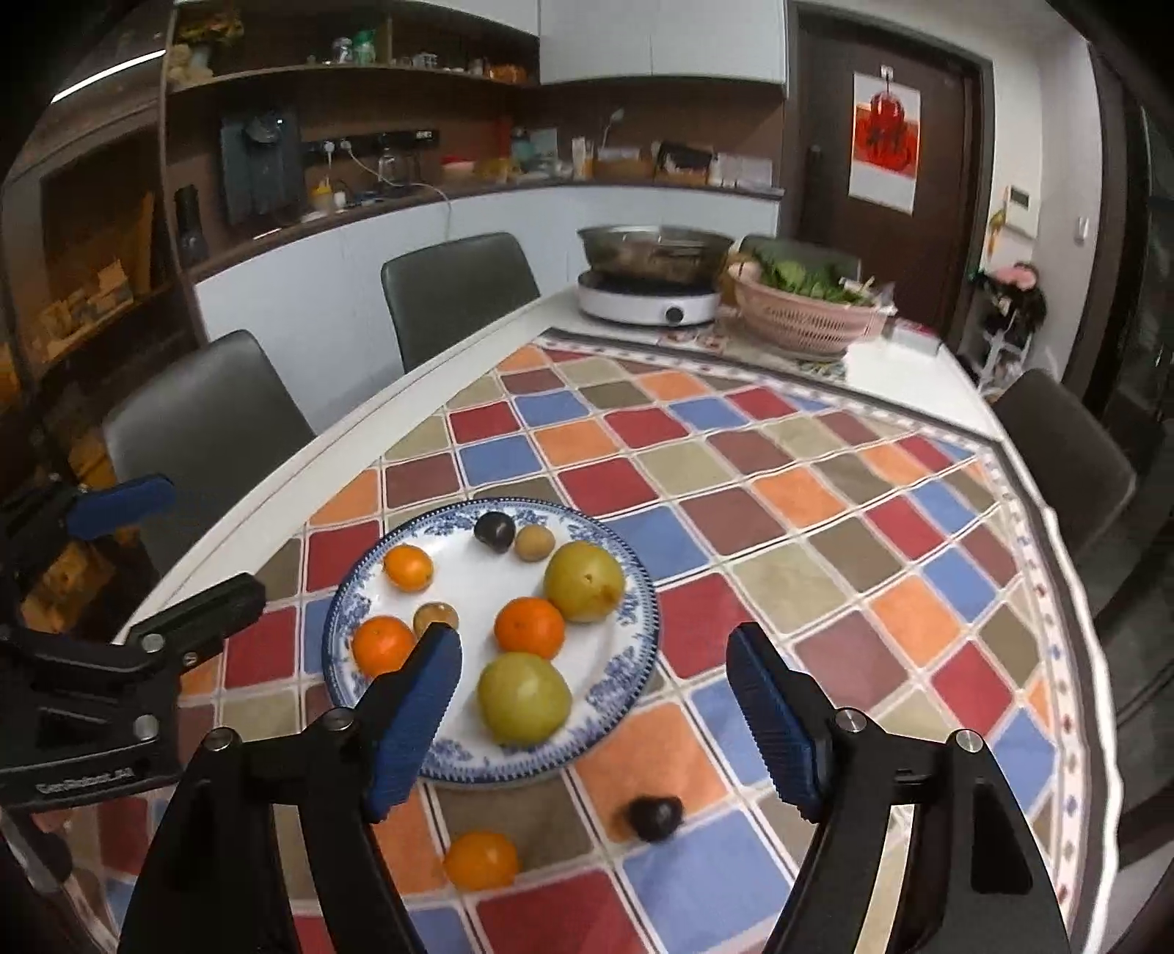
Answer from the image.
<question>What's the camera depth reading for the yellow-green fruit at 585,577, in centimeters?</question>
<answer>Around 25.0 centimeters</answer>
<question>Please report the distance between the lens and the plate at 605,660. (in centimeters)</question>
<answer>Around 24.9 centimeters</answer>
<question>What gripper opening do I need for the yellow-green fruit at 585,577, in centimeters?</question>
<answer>Around 4.3 centimeters</answer>
